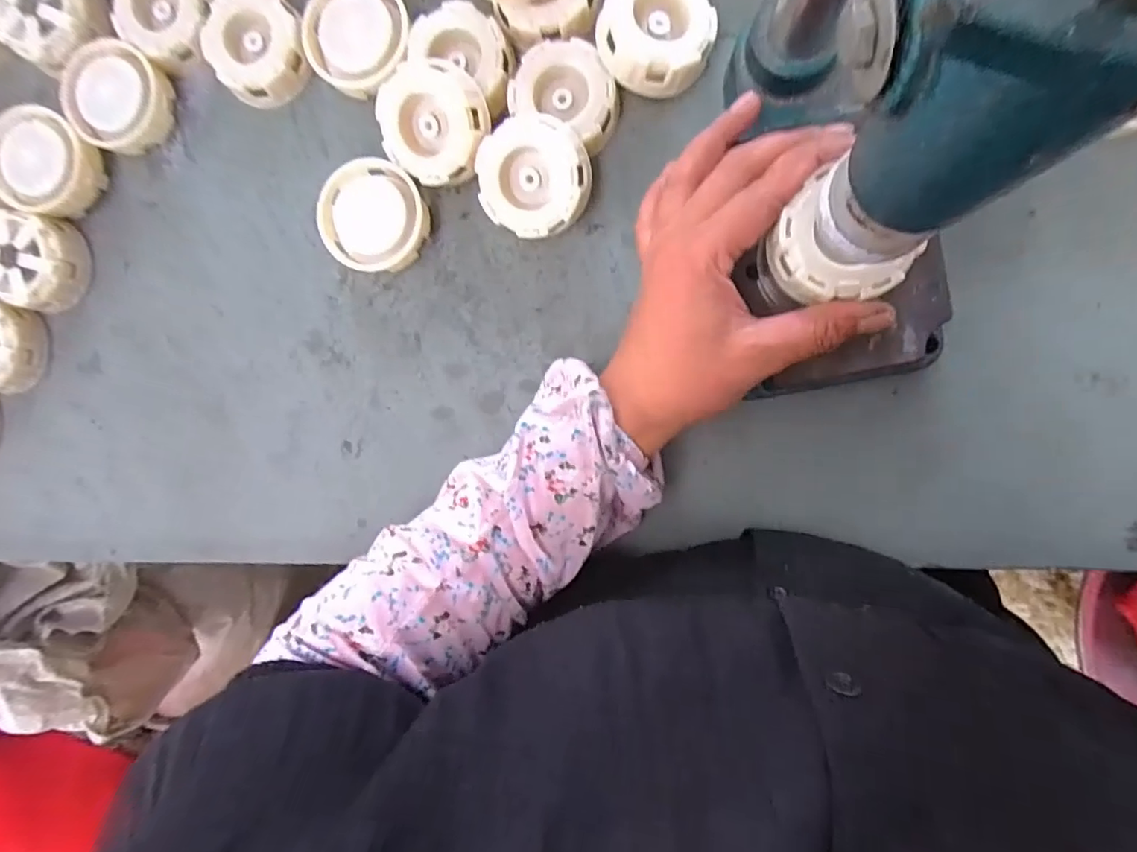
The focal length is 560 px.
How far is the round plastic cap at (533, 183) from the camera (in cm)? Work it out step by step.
Opposite edges: (533, 112), (533, 240)
Real span ≈ 7.3 cm
Span in pixels = 240 - 112 = 128 px
Distance from the camera = focal length * real span / span in pixels = 560 * 7.3 / 128 = 31.9 cm
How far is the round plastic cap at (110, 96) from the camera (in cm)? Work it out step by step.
Opposite edges: (115, 38), (115, 153)
Real span ≈ 7.4 cm
Span in pixels = 153 - 38 = 115 px
Distance from the camera = focal length * real span / span in pixels = 560 * 7.4 / 115 = 36.0 cm
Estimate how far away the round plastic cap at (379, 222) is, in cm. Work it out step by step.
Opposite edges: (373, 157), (373, 273)
Real span ≈ 7.0 cm
Span in pixels = 273 - 157 = 116 px
Distance from the camera = focal length * real span / span in pixels = 560 * 7.0 / 116 = 33.8 cm
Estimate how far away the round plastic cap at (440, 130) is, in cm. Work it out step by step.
Opposite edges: (433, 59), (433, 187)
Real span ≈ 7.4 cm
Span in pixels = 187 - 59 = 128 px
Distance from the camera = focal length * real span / span in pixels = 560 * 7.4 / 128 = 32.4 cm
